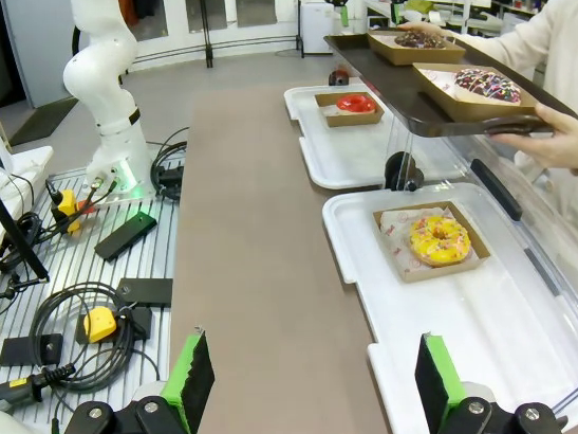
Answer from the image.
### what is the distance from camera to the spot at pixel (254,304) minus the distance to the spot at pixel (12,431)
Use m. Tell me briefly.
Looks like 0.24 m.

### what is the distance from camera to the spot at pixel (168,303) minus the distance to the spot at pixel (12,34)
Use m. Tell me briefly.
Looks like -2.31 m.

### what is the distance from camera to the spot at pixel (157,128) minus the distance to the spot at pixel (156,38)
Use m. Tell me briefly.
Looks like -0.91 m.

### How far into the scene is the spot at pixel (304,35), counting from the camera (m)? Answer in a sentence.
The camera is 3.77 m from the spot at pixel (304,35).

